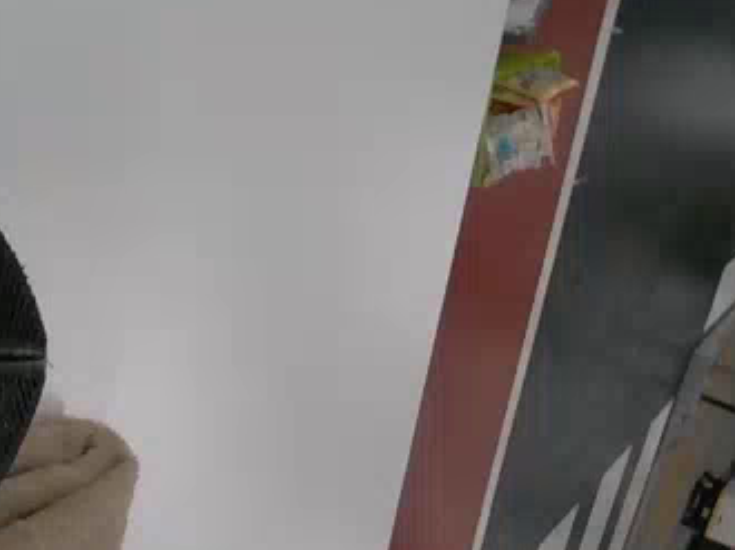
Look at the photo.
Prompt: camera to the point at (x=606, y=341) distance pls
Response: approximately 432 centimeters

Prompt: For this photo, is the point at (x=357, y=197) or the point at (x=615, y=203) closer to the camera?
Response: the point at (x=357, y=197)

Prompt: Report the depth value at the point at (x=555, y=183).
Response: approximately 302 centimeters

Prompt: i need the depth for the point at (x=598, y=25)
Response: approximately 287 centimeters

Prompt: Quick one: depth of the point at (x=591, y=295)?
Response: approximately 383 centimeters

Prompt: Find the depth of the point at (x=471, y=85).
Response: approximately 52 centimeters

